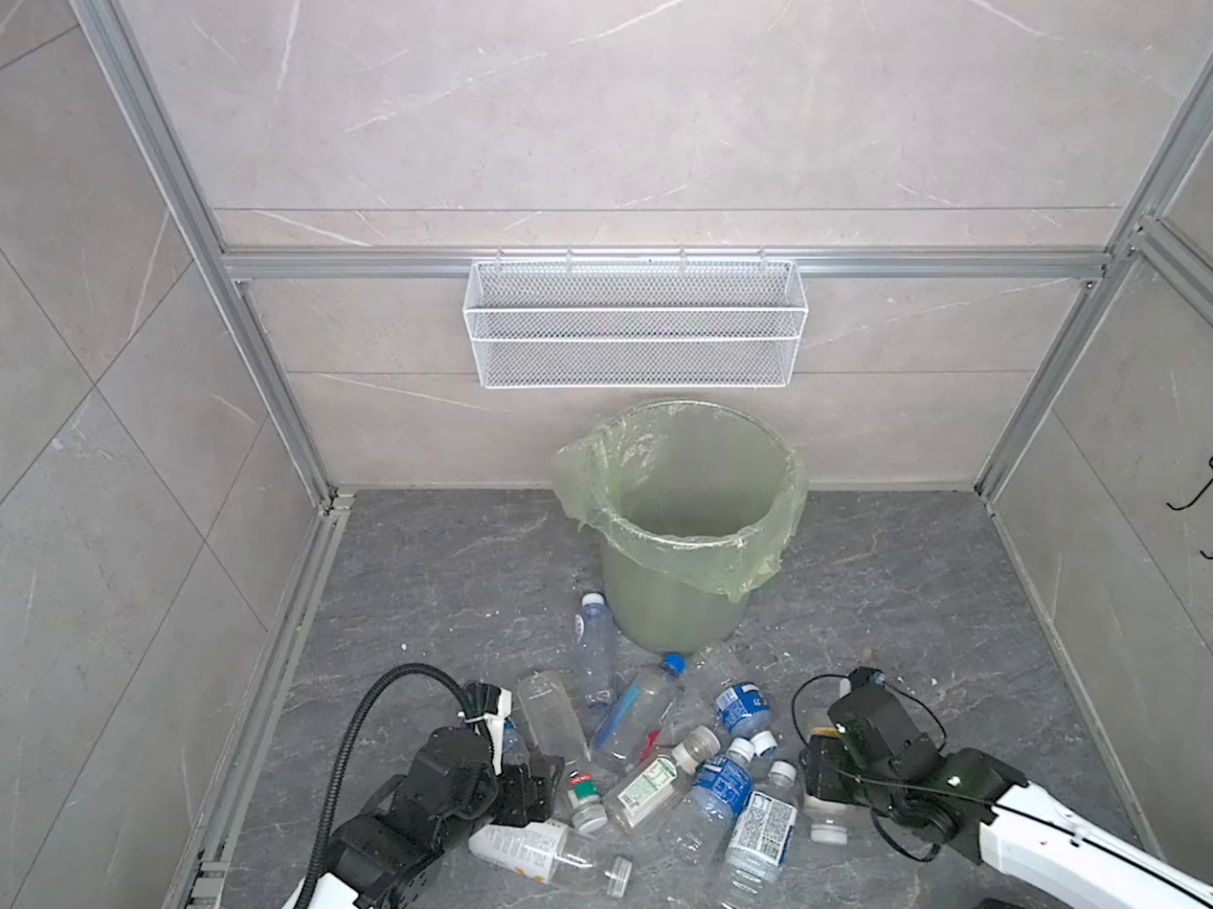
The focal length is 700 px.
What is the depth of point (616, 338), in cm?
95.2
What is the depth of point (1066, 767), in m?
0.92
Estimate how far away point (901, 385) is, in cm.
109.6
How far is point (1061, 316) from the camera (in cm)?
101.1
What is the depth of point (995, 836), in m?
0.55
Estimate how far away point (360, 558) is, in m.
1.14
